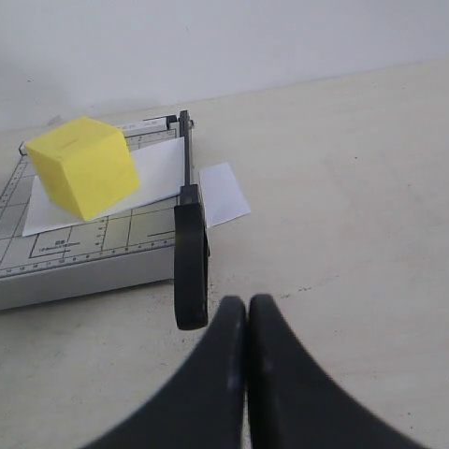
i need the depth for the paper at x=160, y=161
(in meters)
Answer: 0.458 meters
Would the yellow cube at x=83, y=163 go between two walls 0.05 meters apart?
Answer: no
